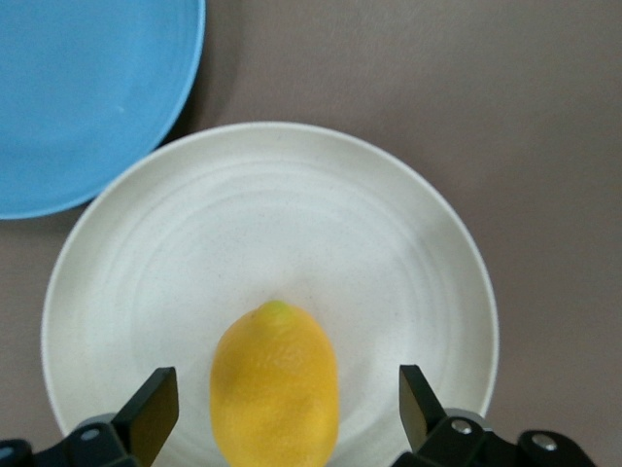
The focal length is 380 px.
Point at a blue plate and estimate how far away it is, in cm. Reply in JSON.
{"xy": [87, 96], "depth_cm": 18.6}
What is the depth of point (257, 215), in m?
0.193
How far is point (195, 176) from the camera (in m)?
0.176
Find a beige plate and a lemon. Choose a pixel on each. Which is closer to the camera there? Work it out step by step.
Beige plate: at (292, 214), depth ≈ 19.3 cm
Lemon: at (275, 384), depth ≈ 15.7 cm
Comparison: 15.7 < 19.3
Closer: lemon
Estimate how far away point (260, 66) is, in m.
0.195
